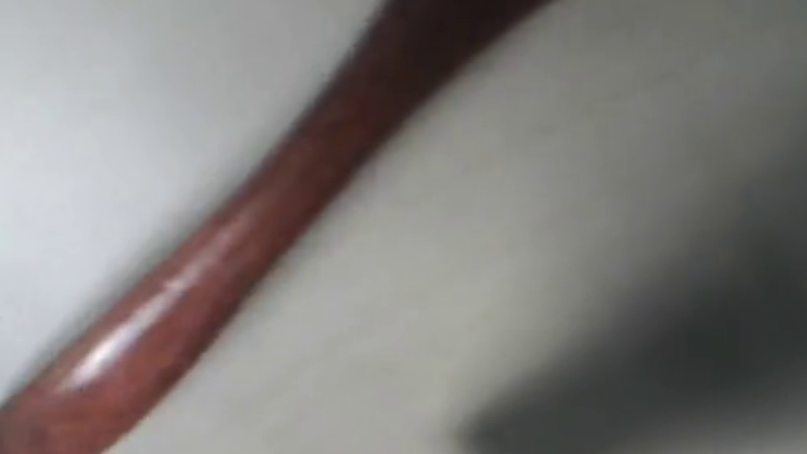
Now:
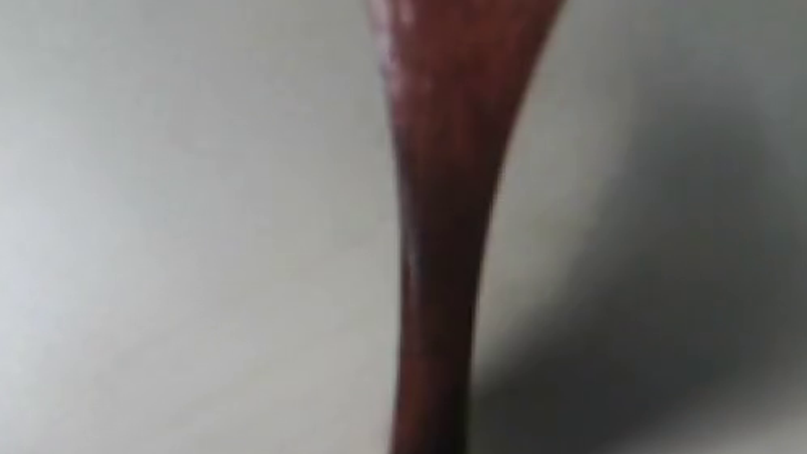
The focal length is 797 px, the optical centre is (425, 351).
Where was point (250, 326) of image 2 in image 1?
[427, 229]
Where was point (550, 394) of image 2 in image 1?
[786, 313]
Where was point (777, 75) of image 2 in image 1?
out of view
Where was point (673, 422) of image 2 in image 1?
out of view
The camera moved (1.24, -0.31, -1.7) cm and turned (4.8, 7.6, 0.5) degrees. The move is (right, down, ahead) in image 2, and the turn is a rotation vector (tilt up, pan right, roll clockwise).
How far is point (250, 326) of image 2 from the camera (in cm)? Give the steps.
Same point in image 1: (427, 229)
Lens distortion: small
With the camera's turn undone = (427, 229) rotated by (-4.8, -7.6, -0.5) degrees = (320, 296)
Disparity in x = 320 - 250 = 70 px
Pixels from centre = 320 - 425 = -105 px
Depth = (focal length * move right - pixels from centre * move ahead) / disparity = (797 * 1.24 - (-105) * (-1.7)) / 70 = (988.28 - 178.5) / 70 = 809.78 / 70 = 11.6 cm
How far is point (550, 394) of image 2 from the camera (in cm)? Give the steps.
Same point in image 1: (786, 313)
Lens distortion: small
With the camera's turn undone = (786, 313) rotated by (-4.8, -7.6, -0.5) degrees = (665, 378)
Disparity in x = 665 - 550 = 115 px
Pixels from centre = 665 - 425 = 240 px
Depth = (focal length * move right - pixels from centre * move ahead) / disparity = (797 * 1.24 - 240 * (-1.7)) / 115 = (988.28 - (-408)) / 115 = 1396.28 / 115 = 12.1 cm
